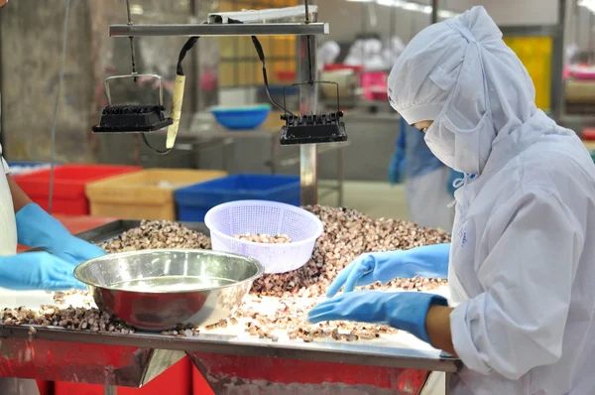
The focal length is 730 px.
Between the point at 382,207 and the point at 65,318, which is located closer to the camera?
the point at 65,318

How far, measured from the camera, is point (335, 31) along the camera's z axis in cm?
652

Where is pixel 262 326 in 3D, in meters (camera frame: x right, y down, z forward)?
(-0.08, 0.30, 1.70)

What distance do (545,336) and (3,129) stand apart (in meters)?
4.33

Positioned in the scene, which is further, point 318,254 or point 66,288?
point 318,254

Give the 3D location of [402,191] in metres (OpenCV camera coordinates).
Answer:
(0.87, -0.05, 6.09)

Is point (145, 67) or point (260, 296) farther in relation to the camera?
point (145, 67)

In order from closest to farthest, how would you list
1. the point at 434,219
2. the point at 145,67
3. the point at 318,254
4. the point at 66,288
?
the point at 66,288 → the point at 318,254 → the point at 434,219 → the point at 145,67

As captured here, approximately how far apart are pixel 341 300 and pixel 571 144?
0.58 m

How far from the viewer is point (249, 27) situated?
72.7 inches

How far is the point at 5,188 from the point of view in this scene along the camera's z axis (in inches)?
82.0

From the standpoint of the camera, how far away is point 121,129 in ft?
5.99

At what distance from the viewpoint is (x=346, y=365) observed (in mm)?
1551

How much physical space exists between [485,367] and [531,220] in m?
0.29

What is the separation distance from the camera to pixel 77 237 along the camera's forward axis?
241 cm

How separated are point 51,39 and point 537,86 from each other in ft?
11.3

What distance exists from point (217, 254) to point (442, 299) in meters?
0.66

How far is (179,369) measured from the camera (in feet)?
7.84

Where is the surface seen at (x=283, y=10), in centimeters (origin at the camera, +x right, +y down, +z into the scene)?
(-4, -53, 209)

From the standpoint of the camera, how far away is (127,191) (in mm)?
3924

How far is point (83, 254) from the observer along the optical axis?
2.10m

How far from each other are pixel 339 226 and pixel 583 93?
378 centimetres

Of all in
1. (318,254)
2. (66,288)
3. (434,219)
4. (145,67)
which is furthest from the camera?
(145,67)
